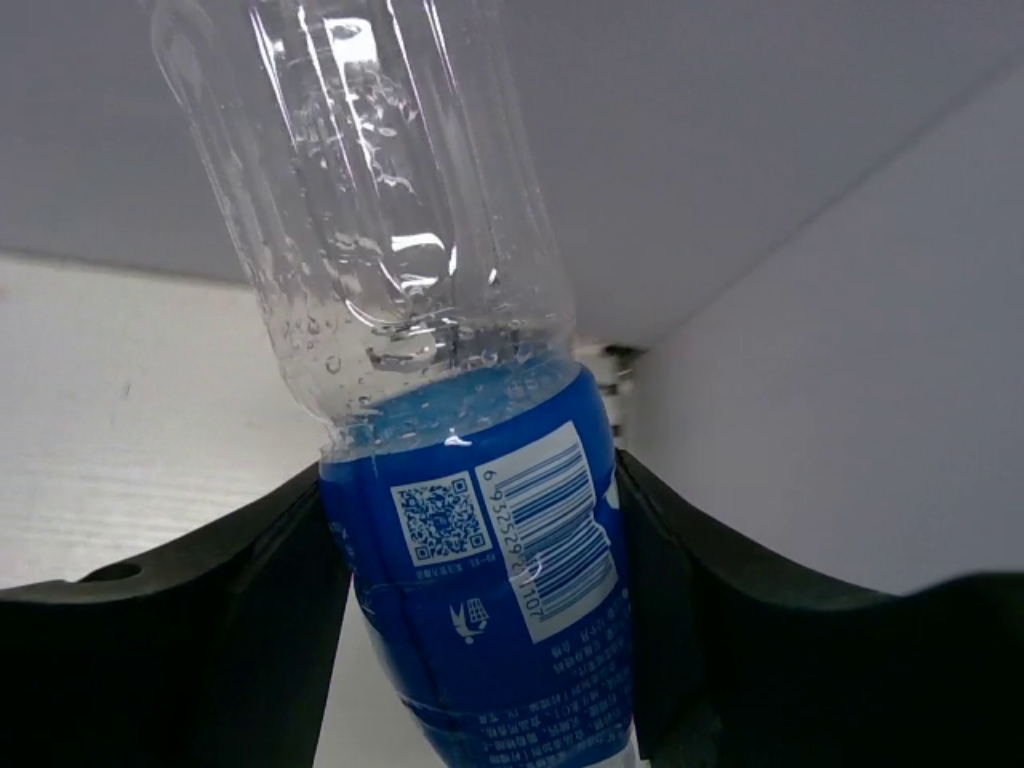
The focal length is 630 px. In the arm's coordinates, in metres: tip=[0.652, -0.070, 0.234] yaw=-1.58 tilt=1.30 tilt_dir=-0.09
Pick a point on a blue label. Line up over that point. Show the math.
Blue label: at (482, 540)
Spot straight below the gripper: (485, 463)
Error right in the image ≈ -0.011 m
Error up in the image ≈ -0.025 m
Image right, in the arm's axes = (cos(yaw), sin(yaw)) = (cos(-1.58), sin(-1.58)) = (-0.009, -1.000)
Image up, in the arm's axes = (-sin(yaw), cos(yaw)) = (1.000, -0.009)
Move = error right × image right + error up × image up = -0.011 × (-0.009, -1.000) + (-0.025) × (1.000, -0.009) = (-0.025, 0.011) m
Goal = tip + move = (0.652, -0.070) + (-0.025, 0.011) = (0.627, -0.059) m
Distance to move = √((-0.025)² + 0.011²) = 0.027 m
Lined up before the move (within 0.02 m)? 0.027 ≥ 0.02, so no
